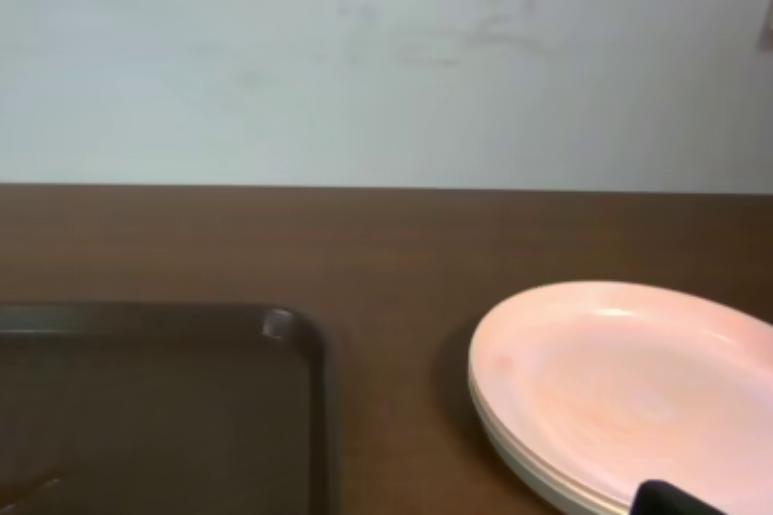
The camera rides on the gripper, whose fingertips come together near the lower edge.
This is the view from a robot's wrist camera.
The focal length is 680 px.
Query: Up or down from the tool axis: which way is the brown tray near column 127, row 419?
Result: down
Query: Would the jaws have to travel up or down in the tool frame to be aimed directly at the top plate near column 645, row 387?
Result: down
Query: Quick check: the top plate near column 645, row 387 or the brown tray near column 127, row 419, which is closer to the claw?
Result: brown tray
